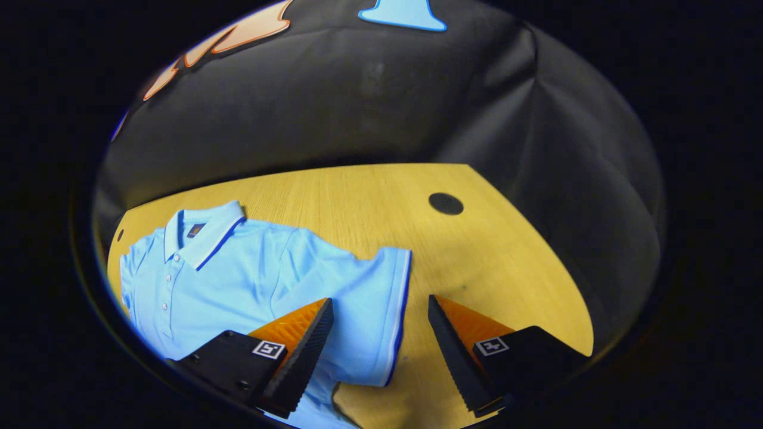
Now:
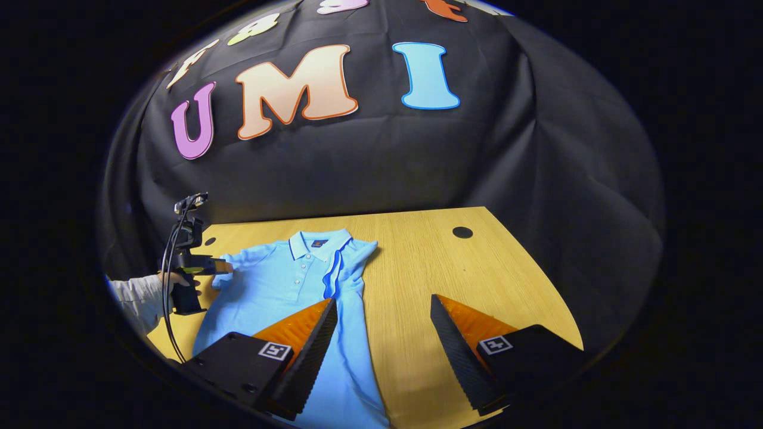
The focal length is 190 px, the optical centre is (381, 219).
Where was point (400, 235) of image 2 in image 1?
[326, 210]
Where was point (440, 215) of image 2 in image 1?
[403, 172]
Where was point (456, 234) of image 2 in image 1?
[436, 206]
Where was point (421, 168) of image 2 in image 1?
[374, 96]
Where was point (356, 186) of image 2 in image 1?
[261, 128]
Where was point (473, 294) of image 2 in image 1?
hidden
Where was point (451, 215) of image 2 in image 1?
[421, 173]
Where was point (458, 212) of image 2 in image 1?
[431, 170]
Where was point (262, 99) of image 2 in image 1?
out of view
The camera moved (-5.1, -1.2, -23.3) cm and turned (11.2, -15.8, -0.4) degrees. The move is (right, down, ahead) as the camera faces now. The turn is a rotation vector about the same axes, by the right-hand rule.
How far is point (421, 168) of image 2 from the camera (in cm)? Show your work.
Match in image 1: (374, 96)
Lens distortion: too large to triangulate
Depth by eye ≈ 52.7 cm
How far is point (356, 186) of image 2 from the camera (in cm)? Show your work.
Match in image 1: (261, 128)
Lens distortion: too large to triangulate
Depth by eye ≈ 54.1 cm
